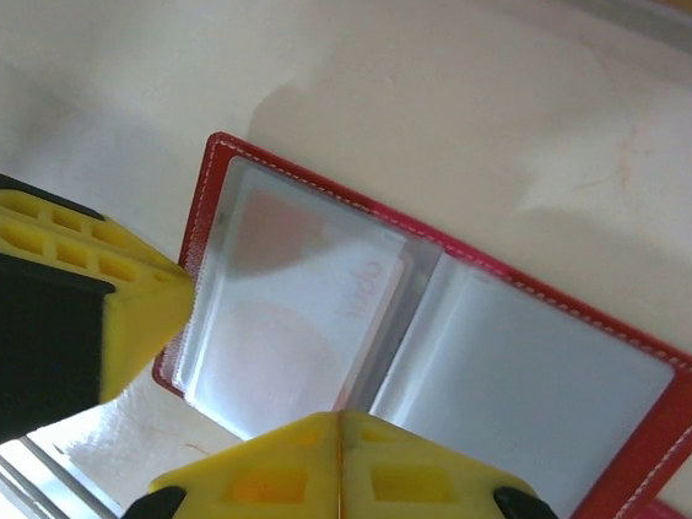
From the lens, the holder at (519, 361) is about 129 mm away.
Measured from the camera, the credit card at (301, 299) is 150 mm away.
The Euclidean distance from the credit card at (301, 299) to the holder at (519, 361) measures 66 mm.
